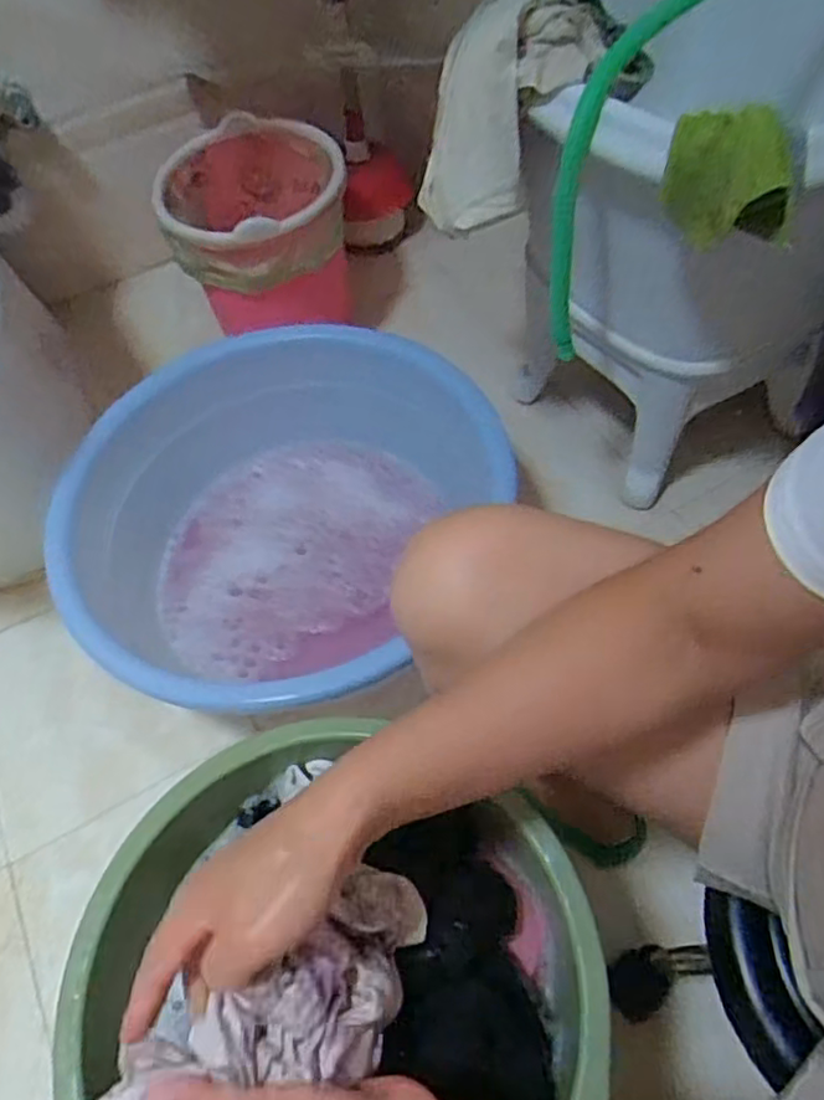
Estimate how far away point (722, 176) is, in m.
0.563
